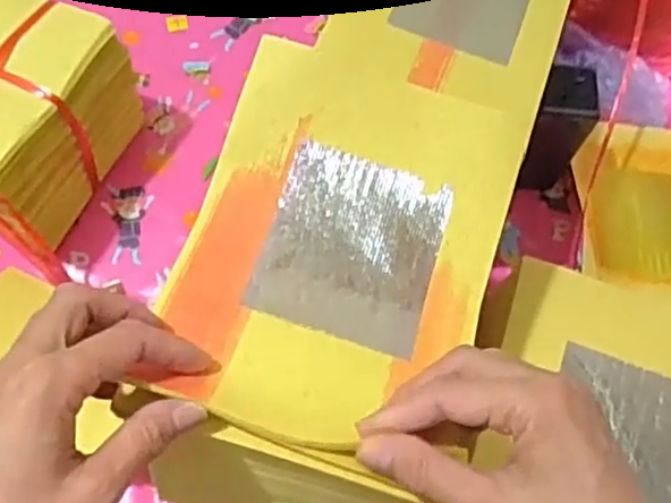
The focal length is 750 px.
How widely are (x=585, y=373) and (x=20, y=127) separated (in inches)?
17.16

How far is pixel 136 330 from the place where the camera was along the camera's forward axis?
0.315 meters

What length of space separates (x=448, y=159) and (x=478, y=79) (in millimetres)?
125

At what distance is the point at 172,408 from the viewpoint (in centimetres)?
32.3

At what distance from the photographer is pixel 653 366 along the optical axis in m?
0.511

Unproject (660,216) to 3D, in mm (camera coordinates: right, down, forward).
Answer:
(306, -33, 710)

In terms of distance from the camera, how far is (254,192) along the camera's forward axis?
1.370 ft

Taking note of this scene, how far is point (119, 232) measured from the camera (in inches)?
26.24

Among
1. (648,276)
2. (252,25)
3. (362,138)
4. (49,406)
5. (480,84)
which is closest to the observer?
(49,406)

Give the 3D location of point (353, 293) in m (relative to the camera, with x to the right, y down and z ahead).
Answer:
(0.009, 0.023, 0.401)

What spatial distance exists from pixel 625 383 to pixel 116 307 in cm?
34.0

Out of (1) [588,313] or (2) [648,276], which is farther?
(2) [648,276]

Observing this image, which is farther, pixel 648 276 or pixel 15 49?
pixel 648 276

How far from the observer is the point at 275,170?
16.58 inches

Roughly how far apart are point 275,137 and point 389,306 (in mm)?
114

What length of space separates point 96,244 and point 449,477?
0.453 meters

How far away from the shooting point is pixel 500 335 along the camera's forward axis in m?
0.511

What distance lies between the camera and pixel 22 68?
22.48 inches

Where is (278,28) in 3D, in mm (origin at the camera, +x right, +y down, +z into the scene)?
(-59, -229, 770)

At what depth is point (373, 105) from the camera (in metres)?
0.433

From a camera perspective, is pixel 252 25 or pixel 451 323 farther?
pixel 252 25

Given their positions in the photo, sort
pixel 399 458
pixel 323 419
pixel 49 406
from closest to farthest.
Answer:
pixel 49 406 < pixel 399 458 < pixel 323 419

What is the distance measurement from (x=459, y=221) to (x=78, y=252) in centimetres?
38.0
